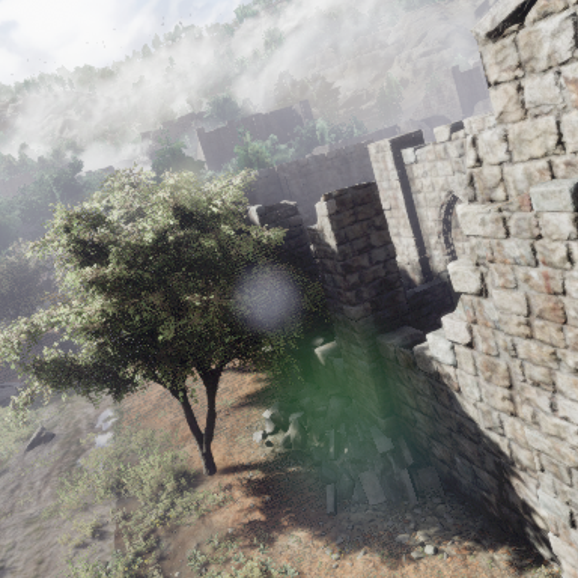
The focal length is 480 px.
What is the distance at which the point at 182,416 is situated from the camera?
1652 centimetres

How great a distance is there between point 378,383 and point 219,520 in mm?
4653

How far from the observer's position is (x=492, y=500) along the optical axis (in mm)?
9391

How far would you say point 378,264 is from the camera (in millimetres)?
10825

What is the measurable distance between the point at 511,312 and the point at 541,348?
0.52 meters

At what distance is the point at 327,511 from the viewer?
34.9ft

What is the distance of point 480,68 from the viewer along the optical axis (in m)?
62.7

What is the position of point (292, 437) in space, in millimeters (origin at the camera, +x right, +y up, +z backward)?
(-17, -3756, -13204)

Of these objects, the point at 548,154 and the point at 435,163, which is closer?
the point at 548,154

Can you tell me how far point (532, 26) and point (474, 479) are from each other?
7.60 m

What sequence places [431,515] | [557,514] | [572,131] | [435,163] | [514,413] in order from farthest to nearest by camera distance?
[435,163], [431,515], [514,413], [557,514], [572,131]

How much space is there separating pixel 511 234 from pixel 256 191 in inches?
779

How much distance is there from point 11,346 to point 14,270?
23.1 m

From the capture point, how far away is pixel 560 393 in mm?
6538

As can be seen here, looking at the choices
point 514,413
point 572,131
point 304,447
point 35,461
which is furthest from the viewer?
point 35,461

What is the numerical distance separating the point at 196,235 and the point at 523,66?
735 centimetres

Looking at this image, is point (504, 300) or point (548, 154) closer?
point (548, 154)

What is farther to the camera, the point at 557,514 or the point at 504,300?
the point at 557,514

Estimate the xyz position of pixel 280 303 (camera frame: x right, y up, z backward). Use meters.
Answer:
(-0.28, -0.29, -11.96)

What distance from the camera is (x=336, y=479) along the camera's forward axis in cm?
1139

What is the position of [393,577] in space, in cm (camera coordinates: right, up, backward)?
(162, -468, -893)

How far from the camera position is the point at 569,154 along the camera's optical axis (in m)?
5.48

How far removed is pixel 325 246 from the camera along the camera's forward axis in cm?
1083
